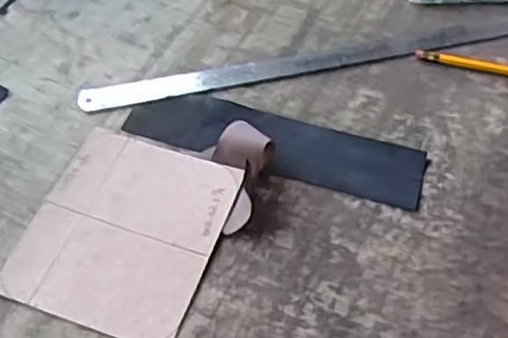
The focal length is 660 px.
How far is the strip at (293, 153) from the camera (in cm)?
66.7
